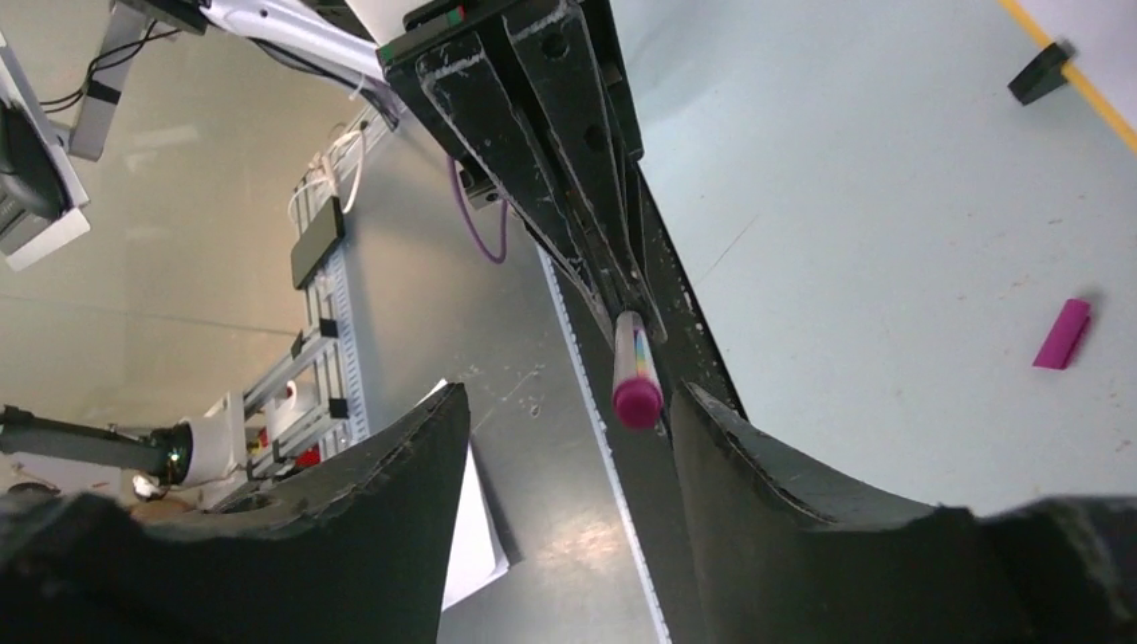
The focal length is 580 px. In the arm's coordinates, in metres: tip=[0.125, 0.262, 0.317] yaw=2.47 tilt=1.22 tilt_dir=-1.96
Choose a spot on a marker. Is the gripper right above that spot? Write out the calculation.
Marker: at (637, 395)
Where the gripper would land: (855, 435)
Error right in the image: about 0.029 m (measured in the arm's xy plane; from this camera angle, the point appears left of the landing spot)
Error up in the image: about -0.004 m
Image right, in the arm's axes = (cos(yaw), sin(yaw)) = (cos(2.47), sin(2.47)) = (-0.783, 0.622)
Image up, in the arm's axes = (-sin(yaw), cos(yaw)) = (-0.622, -0.783)
Move = error right * image right + error up * image up = 0.029 * (-0.783, 0.622) + (-0.004) * (-0.622, -0.783) = (-0.020, 0.021) m
Target = tip + move = (0.125, 0.262) + (-0.020, 0.021) = (0.105, 0.283) m
Distance to move = sqrt((-0.020)^2 + 0.021^2) = 0.029 m
Lined up (within 0.02 m)? 0.029 >= 0.02, so no
